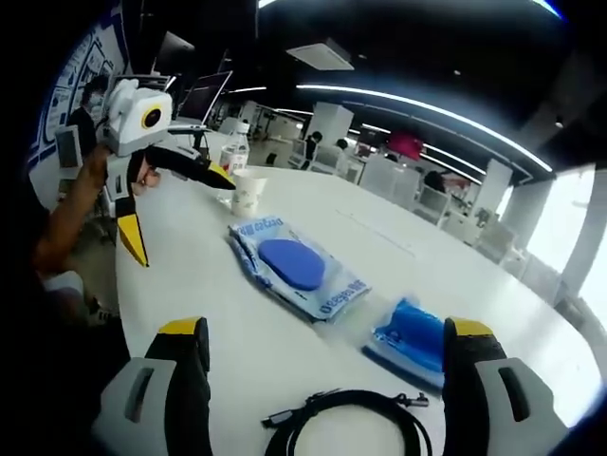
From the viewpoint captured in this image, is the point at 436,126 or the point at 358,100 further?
the point at 358,100

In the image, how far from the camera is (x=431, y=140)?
14.051 feet

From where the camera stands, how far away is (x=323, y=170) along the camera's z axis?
10.018 ft

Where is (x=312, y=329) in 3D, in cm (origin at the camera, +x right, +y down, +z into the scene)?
(-1.2, 10.7, 20.3)

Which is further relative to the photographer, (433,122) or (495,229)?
(433,122)

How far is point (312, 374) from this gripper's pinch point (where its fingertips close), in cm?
8.3

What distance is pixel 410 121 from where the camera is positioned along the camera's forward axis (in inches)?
164.85

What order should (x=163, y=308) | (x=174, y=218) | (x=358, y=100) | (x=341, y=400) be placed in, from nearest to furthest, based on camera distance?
1. (x=341, y=400)
2. (x=163, y=308)
3. (x=174, y=218)
4. (x=358, y=100)

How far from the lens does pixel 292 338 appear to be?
18.3cm

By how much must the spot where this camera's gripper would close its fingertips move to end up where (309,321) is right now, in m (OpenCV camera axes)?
(-0.026, 0.047, 0.084)

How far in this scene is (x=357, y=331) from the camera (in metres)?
0.217

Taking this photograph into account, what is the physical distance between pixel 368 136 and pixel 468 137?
2.605 m

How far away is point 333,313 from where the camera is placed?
201 millimetres

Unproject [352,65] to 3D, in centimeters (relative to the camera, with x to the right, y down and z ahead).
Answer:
(55.0, -312.3, 280.6)

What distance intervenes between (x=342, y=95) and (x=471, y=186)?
4112 millimetres

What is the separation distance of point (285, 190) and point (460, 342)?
623 millimetres

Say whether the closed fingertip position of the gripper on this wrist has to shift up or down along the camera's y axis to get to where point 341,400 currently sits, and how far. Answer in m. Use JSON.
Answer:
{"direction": "down", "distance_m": 0.087}

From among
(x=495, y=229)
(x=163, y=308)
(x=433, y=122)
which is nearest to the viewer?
(x=163, y=308)

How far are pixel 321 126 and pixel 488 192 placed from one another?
4739 mm

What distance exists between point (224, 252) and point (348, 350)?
0.697 feet

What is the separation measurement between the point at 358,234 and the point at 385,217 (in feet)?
0.977

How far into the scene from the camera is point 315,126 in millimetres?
4542

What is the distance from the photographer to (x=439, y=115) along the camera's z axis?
130.89 inches

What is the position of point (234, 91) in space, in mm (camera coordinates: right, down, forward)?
(-2452, -3869, 4199)

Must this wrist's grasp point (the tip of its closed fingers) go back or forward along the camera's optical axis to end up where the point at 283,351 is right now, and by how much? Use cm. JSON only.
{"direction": "forward", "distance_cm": 3.7}

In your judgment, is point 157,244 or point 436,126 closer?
point 157,244

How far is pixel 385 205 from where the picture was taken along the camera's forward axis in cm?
93.4
